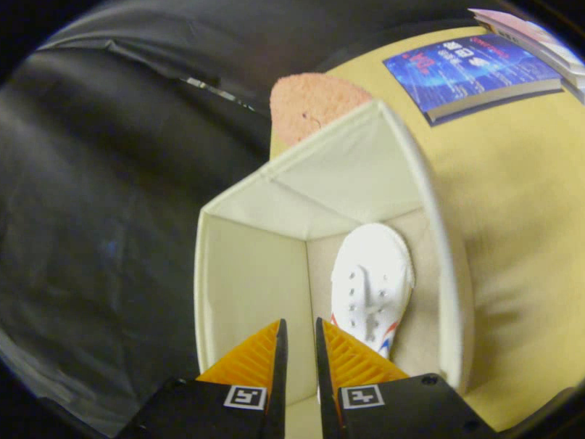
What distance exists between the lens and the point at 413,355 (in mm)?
177

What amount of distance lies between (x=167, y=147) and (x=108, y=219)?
219 mm

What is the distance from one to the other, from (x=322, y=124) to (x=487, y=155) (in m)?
0.198

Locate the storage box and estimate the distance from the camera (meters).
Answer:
[244,281], 0.223 meters

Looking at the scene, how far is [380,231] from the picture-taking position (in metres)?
0.230

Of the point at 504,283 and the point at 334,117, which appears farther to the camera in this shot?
the point at 334,117

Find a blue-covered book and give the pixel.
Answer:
(470, 72)

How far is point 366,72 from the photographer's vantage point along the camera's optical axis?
14.32 inches

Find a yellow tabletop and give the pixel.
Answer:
(534, 203)

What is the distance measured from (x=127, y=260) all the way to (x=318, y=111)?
1.362 ft

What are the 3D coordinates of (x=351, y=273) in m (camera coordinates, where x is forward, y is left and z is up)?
(0.227, -0.059, -0.062)

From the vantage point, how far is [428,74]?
0.225m

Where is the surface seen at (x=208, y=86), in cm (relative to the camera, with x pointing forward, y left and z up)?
(53.0, 23.7, 42.2)

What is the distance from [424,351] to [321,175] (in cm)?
21.2

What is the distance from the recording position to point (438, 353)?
16.1 cm

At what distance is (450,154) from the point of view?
0.223 meters

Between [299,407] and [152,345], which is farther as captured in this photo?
[152,345]

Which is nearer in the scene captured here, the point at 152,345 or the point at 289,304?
the point at 289,304

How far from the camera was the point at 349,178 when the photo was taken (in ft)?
0.544

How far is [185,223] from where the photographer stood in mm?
458
